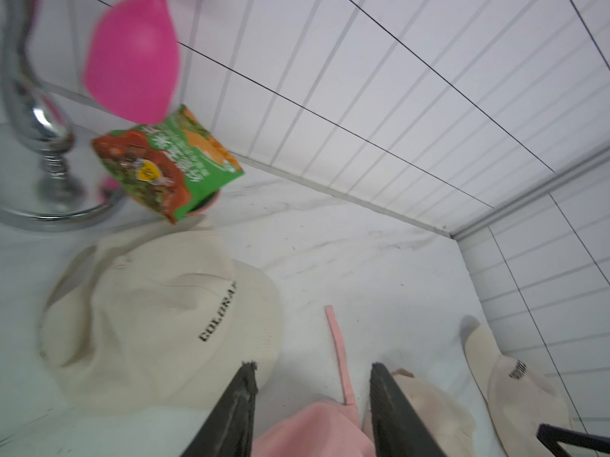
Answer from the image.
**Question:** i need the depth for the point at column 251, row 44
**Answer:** Somewhere near 15.1 in.

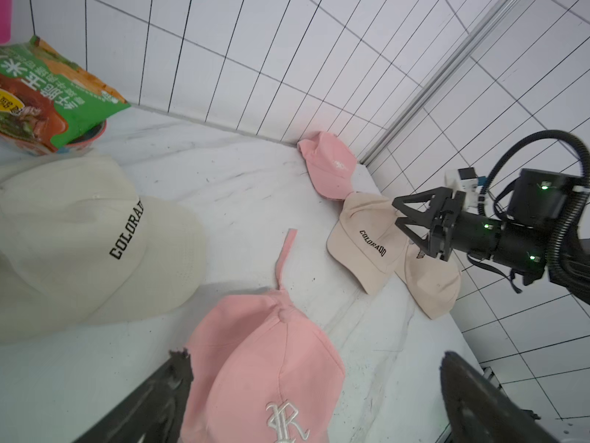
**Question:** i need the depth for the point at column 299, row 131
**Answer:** Somewhere near 28.7 in.

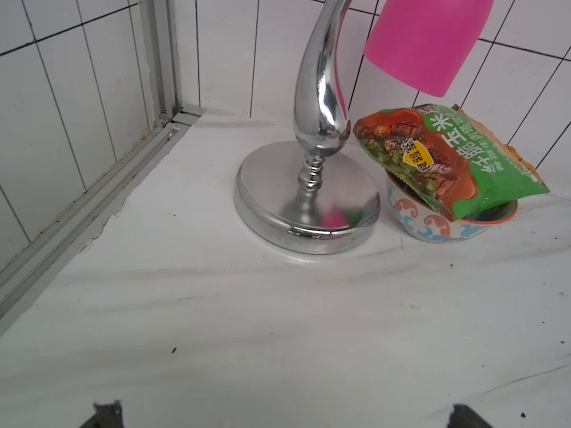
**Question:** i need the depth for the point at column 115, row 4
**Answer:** Somewhere near 14.1 in.

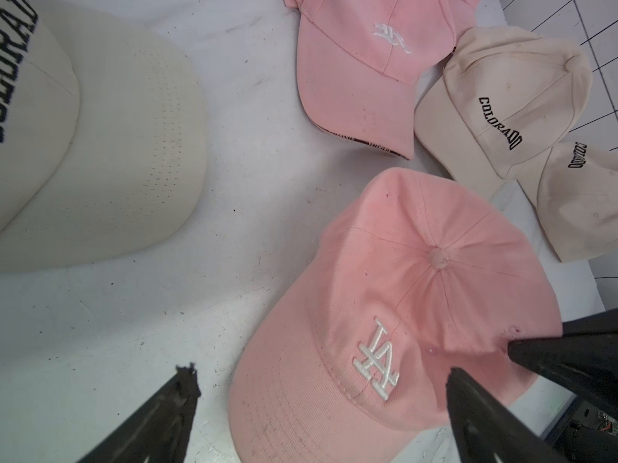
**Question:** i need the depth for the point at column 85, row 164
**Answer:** Somewhere near 6.5 in.

